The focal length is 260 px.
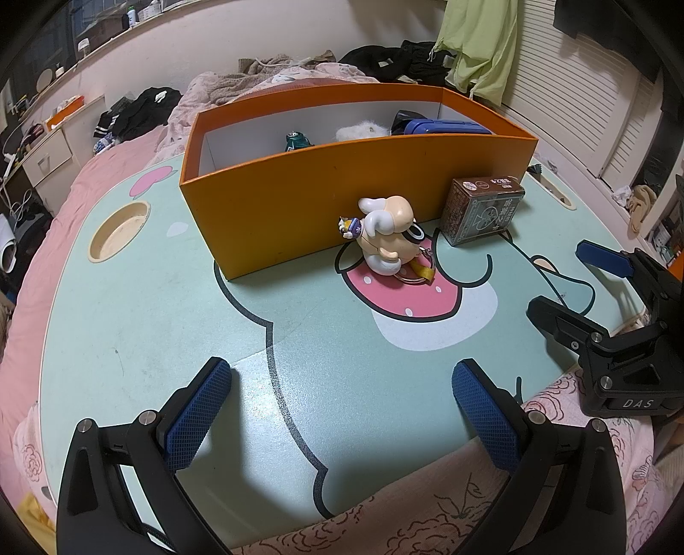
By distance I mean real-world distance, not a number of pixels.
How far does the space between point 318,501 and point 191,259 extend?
15.4 cm

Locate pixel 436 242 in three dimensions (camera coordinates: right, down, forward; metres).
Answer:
(0.062, -0.028, 0.162)

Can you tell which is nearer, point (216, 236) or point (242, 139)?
point (216, 236)

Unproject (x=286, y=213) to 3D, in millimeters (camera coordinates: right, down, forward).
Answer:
(-26, -35, 121)

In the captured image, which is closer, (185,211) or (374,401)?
(374,401)

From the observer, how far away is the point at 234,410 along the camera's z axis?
10.1 cm

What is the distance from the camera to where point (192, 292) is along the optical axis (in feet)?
0.443

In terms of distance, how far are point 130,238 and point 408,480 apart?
0.242m

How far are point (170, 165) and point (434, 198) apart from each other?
0.277m

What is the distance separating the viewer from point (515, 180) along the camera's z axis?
146mm

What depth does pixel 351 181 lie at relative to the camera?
0.120m

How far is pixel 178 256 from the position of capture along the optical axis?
151 millimetres

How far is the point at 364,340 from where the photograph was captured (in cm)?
12.4

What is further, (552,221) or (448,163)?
(552,221)

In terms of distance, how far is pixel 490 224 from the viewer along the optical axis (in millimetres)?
156

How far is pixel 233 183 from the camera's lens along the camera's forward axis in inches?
3.76

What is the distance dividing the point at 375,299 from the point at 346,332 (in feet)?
0.081

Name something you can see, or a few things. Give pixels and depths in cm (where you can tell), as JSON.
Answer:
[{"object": "green can", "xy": [297, 141], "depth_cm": 18.2}, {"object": "cream figurine keychain", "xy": [387, 235], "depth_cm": 12.2}, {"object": "orange box", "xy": [299, 205], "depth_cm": 12.1}, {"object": "brown card box", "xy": [483, 209], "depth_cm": 14.1}, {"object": "green cartoon lap table", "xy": [150, 325], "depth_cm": 11.9}, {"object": "pink bed", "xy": [86, 179]}]
